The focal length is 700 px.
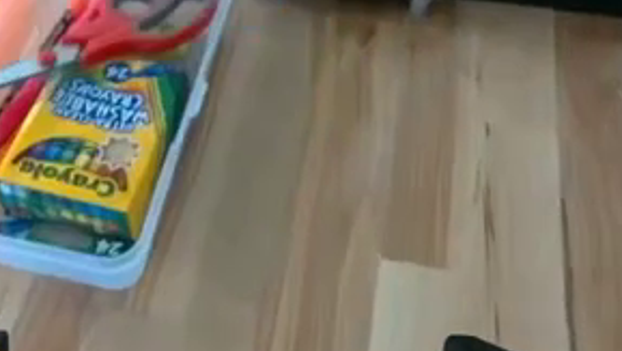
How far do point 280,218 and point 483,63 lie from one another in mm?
171

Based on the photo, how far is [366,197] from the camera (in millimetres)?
387

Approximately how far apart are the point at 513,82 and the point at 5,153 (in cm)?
30.0

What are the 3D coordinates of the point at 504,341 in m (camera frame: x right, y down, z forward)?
(0.089, 0.079, 0.343)

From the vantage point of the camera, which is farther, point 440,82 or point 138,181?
point 440,82

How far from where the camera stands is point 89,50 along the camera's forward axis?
0.379m

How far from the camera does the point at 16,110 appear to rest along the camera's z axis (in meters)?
0.383

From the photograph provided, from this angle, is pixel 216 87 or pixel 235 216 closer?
pixel 235 216

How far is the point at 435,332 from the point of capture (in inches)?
13.47

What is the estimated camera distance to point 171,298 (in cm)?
33.6

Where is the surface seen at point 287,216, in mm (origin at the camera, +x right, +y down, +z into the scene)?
(-14, 22, 373)

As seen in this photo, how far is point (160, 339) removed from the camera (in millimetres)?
322

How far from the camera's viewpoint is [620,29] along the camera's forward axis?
0.488m

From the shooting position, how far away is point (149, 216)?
322mm

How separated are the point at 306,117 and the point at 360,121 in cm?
3.1

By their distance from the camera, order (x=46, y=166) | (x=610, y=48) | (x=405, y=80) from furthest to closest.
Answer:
(x=610, y=48)
(x=405, y=80)
(x=46, y=166)

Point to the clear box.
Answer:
[173, 156]
